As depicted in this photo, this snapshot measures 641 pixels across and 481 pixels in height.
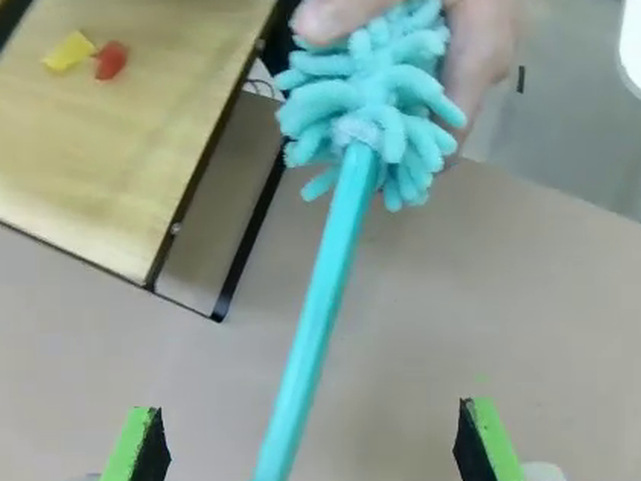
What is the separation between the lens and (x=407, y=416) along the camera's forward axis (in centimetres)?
41.7

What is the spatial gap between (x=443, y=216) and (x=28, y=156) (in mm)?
324

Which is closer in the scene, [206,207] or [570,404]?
[570,404]

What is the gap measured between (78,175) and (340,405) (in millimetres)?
261

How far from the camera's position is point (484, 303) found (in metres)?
0.434

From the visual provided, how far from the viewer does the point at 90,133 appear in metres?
0.320

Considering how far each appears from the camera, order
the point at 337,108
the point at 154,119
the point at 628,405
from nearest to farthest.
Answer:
the point at 337,108
the point at 154,119
the point at 628,405

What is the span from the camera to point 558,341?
1.384 ft

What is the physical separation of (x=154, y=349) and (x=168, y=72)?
0.774 feet

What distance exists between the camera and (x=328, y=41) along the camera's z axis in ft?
0.645

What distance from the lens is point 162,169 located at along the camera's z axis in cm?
30.9

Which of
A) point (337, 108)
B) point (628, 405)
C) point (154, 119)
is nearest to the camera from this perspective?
point (337, 108)

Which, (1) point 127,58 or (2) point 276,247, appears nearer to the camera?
(1) point 127,58

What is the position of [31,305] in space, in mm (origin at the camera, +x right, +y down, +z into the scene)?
(-269, 60, 462)

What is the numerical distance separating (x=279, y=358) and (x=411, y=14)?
1.009 ft

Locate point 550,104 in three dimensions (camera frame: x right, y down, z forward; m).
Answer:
(0.626, -0.367, 1.374)

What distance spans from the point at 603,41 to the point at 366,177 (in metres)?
1.595

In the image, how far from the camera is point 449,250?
0.447m

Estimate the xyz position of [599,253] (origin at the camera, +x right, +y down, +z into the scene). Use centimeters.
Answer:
(24.3, 1.0, 43.7)

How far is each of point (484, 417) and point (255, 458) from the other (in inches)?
13.05

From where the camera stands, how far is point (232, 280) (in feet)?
1.484

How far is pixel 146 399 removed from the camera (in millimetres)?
435

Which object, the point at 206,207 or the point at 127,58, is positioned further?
the point at 206,207
